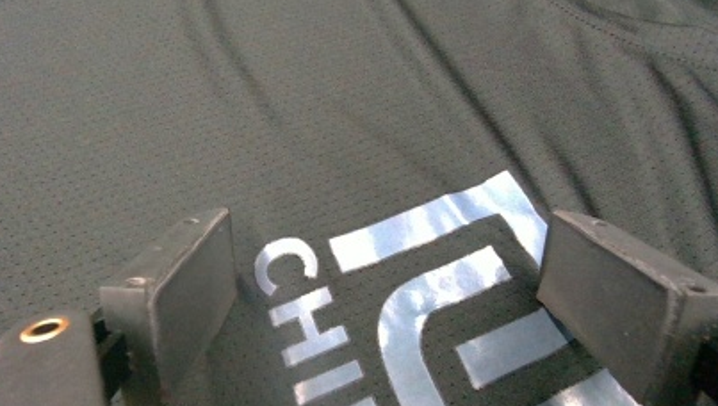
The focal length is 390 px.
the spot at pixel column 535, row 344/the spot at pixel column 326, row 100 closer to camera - The spot at pixel column 535, row 344
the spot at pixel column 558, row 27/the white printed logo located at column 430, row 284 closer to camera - The white printed logo located at column 430, row 284
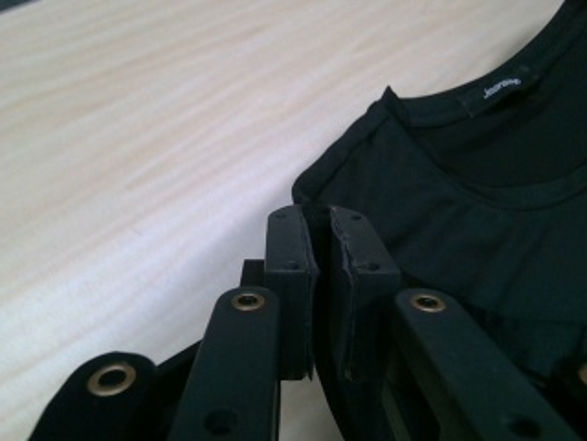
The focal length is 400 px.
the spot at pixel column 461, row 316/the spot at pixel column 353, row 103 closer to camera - The spot at pixel column 461, row 316
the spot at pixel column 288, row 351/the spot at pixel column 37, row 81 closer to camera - The spot at pixel column 288, row 351
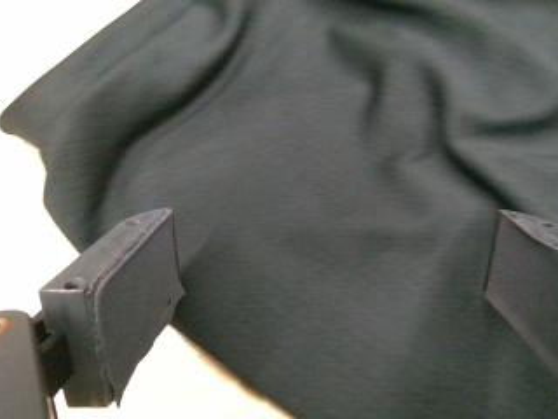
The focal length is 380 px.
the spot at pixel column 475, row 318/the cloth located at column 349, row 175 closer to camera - The spot at pixel column 475, row 318
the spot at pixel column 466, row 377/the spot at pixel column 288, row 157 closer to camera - The spot at pixel column 466, row 377
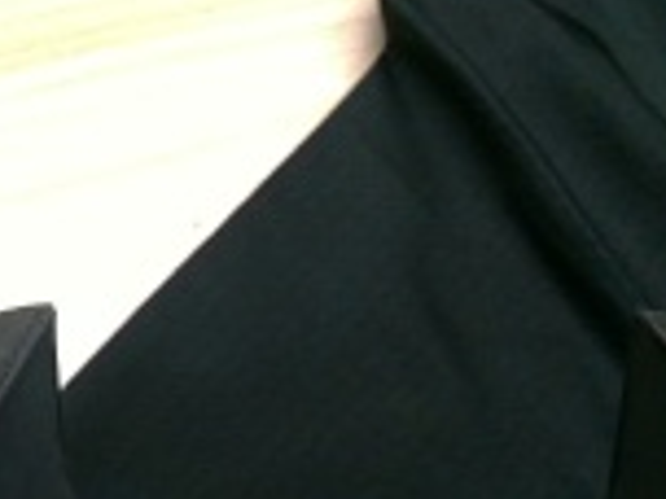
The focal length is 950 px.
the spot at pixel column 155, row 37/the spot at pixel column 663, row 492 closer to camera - The spot at pixel column 663, row 492
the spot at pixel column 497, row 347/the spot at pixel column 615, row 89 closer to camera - The spot at pixel column 497, row 347
